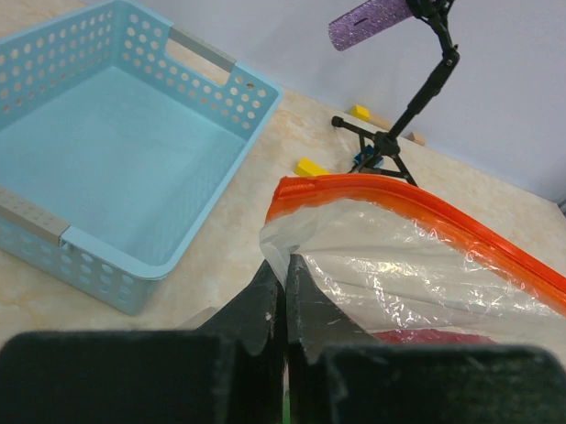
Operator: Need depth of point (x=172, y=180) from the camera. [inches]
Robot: about 15.9 in
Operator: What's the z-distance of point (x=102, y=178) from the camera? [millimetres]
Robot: about 368 mm
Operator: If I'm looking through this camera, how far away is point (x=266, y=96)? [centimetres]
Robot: about 45.2 cm
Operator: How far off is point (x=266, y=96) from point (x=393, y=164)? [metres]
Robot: about 0.278 m
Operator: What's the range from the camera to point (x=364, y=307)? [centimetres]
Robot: about 14.4 cm
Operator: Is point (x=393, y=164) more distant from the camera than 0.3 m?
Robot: yes
